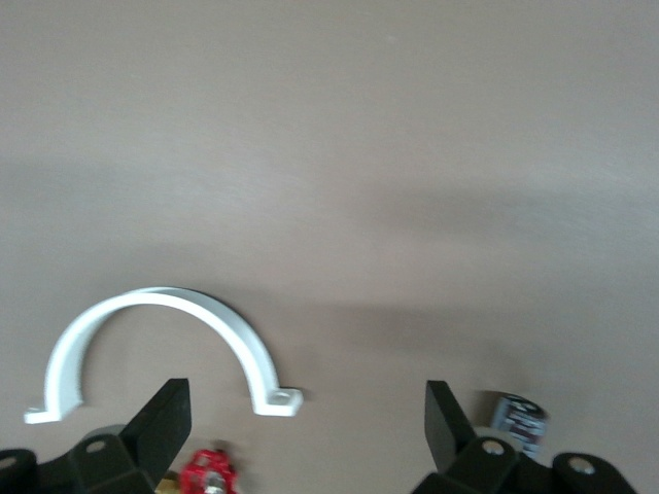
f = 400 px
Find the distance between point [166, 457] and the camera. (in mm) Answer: 129 millimeters
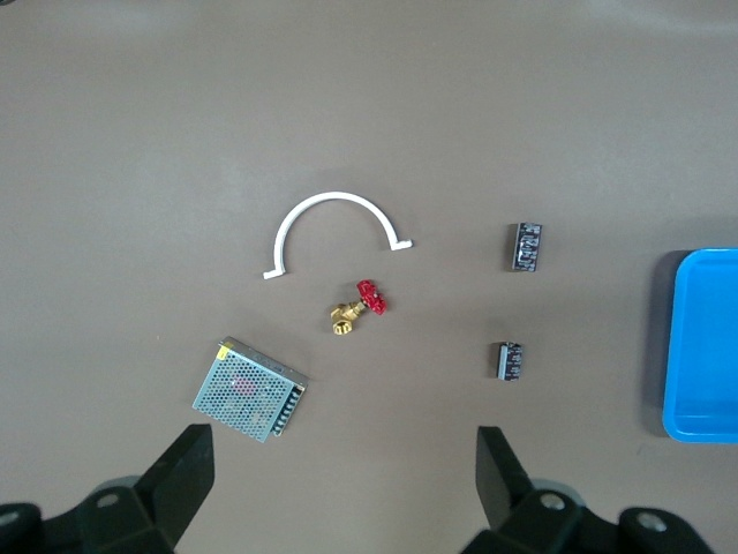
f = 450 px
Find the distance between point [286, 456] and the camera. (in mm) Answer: 650 millimeters
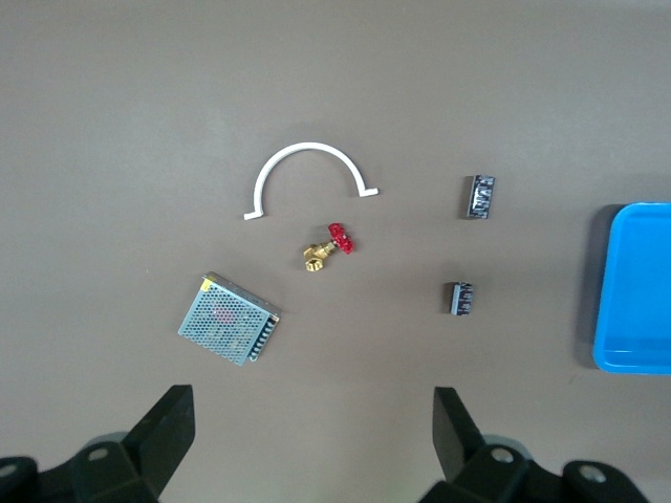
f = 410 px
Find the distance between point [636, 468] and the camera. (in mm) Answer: 688 millimeters
